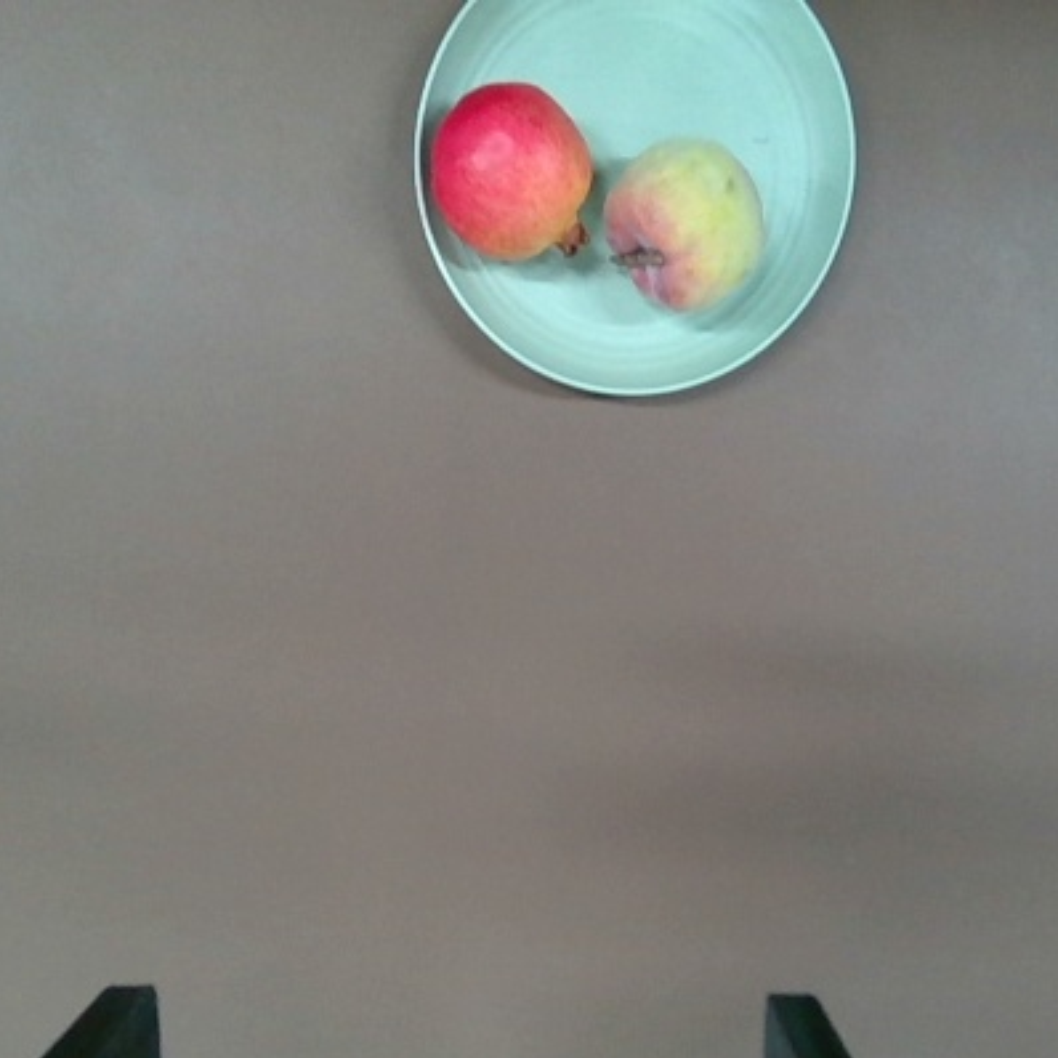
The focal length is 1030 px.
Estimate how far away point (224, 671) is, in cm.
59.8
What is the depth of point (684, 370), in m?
0.553
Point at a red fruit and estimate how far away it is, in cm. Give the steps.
Pixel: (511, 158)
Endpoints: (431, 171), (591, 171)
Size in pixels = 591 − 431 = 160 px
True size ≈ 7.5 cm
Distance = focal length × true size ÷ size in pixels = 1030 × 7.5 ÷ 160 = 48.3 cm
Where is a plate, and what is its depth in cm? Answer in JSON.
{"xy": [740, 73], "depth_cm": 53.5}
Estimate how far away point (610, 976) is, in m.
0.653
